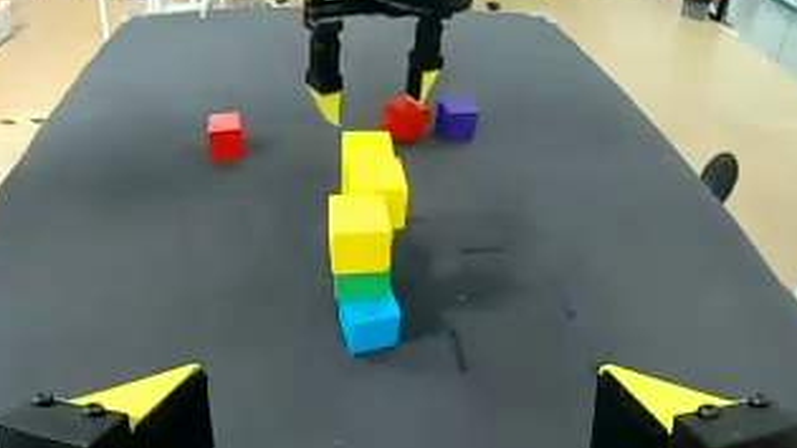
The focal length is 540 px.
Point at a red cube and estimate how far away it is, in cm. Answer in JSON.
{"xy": [228, 140], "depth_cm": 44.1}
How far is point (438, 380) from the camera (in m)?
0.297
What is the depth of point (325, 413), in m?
0.272
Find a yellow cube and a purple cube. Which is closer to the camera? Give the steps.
Yellow cube: pixel (358, 218), depth ≈ 27.0 cm
Purple cube: pixel (459, 115), depth ≈ 49.5 cm
Comparison: 27.0 < 49.5
Closer to the camera: yellow cube
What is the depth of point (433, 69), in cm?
47.9
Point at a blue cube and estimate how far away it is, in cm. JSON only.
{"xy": [368, 320], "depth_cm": 29.2}
